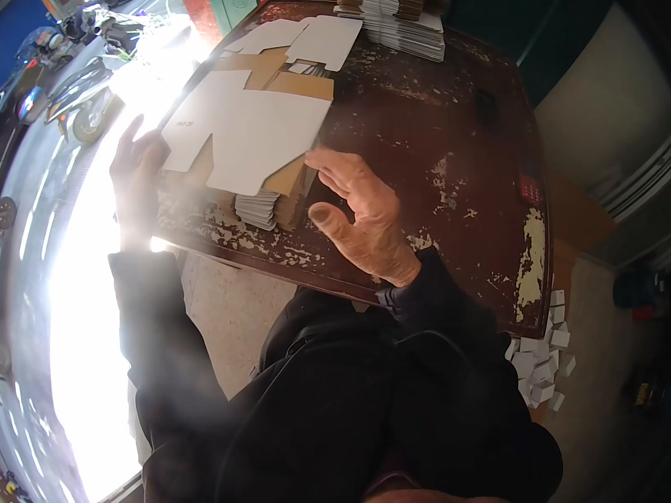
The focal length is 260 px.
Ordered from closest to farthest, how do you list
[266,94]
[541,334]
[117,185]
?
[117,185] < [266,94] < [541,334]

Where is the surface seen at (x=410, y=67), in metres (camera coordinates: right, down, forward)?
(0.192, -0.437, 0.488)

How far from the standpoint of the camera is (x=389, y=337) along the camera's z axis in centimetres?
39.1

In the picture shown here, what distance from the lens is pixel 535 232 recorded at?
0.417 m

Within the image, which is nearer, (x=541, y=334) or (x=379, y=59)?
(x=541, y=334)

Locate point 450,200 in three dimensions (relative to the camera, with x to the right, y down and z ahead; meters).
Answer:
(0.204, -0.089, 0.419)

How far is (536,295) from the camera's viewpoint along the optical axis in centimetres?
39.2

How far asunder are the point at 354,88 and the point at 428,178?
24.6 centimetres

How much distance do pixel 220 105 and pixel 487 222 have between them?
461 millimetres

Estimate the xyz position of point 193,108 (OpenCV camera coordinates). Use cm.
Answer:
(-17.5, -18.4, 25.6)

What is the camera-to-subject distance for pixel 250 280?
109.1 centimetres

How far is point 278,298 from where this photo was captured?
3.501 feet

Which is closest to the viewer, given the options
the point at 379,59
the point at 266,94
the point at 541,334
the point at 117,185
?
the point at 117,185

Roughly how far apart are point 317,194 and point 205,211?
0.628 ft

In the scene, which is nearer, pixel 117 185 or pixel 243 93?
pixel 117 185

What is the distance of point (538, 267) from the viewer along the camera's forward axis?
0.404m

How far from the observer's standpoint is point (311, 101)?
0.256 metres

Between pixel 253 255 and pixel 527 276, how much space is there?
1.649 feet

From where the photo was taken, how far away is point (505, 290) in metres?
0.390

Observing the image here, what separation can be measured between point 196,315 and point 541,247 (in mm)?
1262

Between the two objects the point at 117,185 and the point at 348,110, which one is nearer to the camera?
the point at 117,185

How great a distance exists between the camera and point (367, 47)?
1.628 ft

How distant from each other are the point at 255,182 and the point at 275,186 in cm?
1.9
